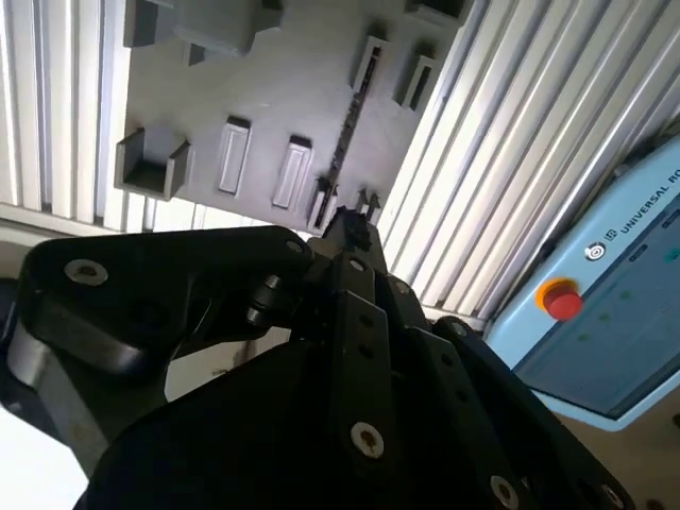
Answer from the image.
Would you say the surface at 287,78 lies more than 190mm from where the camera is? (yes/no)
Yes

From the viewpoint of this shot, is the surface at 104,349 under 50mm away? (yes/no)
No

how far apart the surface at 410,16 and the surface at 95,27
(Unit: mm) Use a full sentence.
The direct distance between the surface at 410,16 and the surface at 95,27 works out to 211mm.

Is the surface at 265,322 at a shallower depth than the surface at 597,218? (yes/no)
Yes

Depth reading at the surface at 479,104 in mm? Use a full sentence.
In this image, the depth of the surface at 479,104 is roughly 318mm.

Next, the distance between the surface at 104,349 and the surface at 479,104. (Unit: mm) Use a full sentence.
Taking depth into account, the surface at 104,349 and the surface at 479,104 are 318mm apart.

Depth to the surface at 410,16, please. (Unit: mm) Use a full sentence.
In camera coordinates, the surface at 410,16 has a depth of 280mm.

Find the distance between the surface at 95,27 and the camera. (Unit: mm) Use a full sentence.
From the viewpoint of this photo, the surface at 95,27 is 278mm away.

